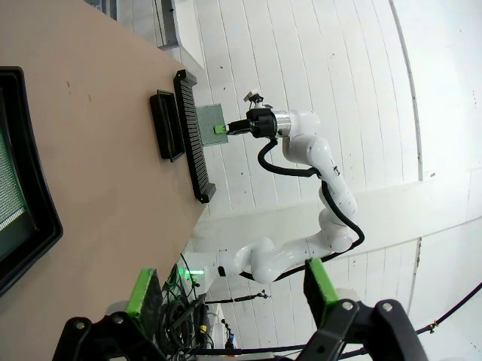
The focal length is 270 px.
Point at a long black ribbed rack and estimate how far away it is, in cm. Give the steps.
Position in the image: (184, 80)
Edges: (182, 70), (206, 202)
Span in pixels = √((206 − 182)² + (202 − 70)²) = 134 px
True span ≈ 48.1 cm
Depth = focal length × true span / span in pixels = 270 × 48.1 / 134 = 96.9 cm
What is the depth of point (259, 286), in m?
2.39
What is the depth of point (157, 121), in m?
0.65
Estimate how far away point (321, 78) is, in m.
1.98
